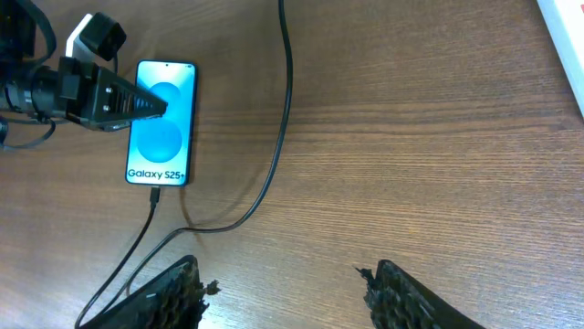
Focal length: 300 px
distance left right from fingers to the phone?
left: 16.2 cm
How far ahead of the fingertips, along the approach axis, is the phone?
about 27.7 cm
